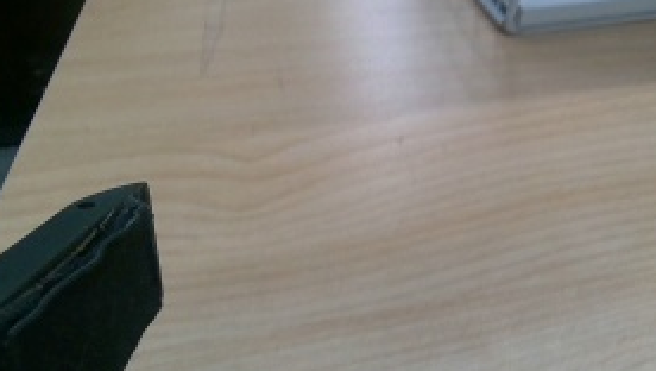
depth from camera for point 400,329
14.8 centimetres
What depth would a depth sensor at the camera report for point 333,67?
24.6 centimetres
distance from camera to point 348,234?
17.5 centimetres
